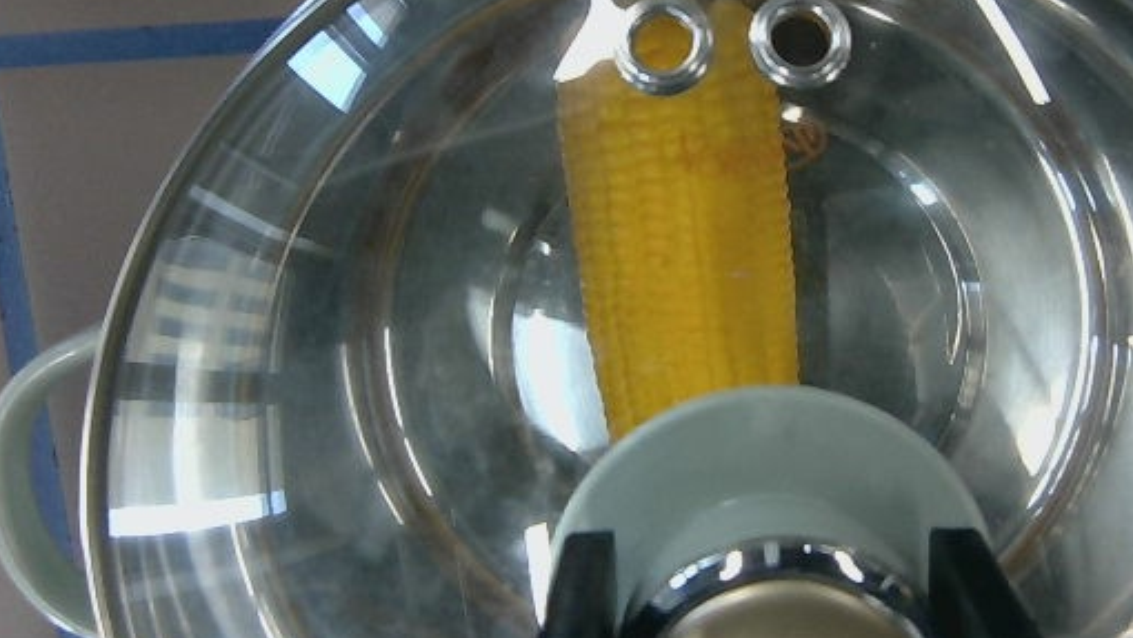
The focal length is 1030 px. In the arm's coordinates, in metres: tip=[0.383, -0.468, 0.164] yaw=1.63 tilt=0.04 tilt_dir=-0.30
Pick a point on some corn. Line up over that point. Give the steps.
Corn: at (676, 178)
Going straight down, the gripper lands at: (771, 586)
Gap right in the picture ≈ -0.016 m
Gap up in the picture ≈ 0.057 m
Picture right, in the arm's axes = (cos(yaw), sin(yaw)) = (cos(1.63), sin(1.63)) = (-0.059, 0.998)
Picture up, in the arm's axes = (-sin(yaw), cos(yaw)) = (-0.998, -0.059)
Move = gap right · picture right + gap up · picture up = -0.016 · (-0.059, 0.998) + 0.057 · (-0.998, -0.059) = (-0.056, -0.019) m
Goal = tip + move = (0.383, -0.468) + (-0.056, -0.019) = (0.327, -0.487) m
Length of the move = √((-0.056)² + (-0.019)²) = 0.059 m
Lined up before the move (within 0.02 m)? 0.059 ≥ 0.02, so no
